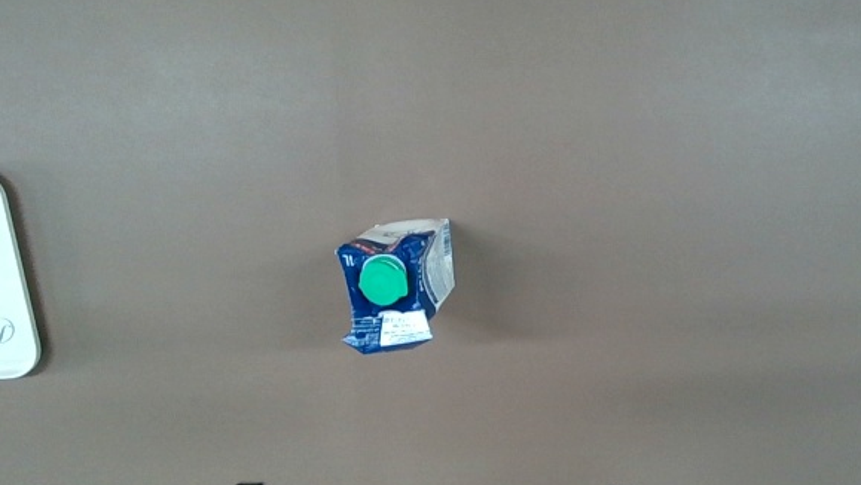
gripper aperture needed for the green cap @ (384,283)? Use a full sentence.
Side to side, the width of the green cap @ (384,283) is about 3.3cm.

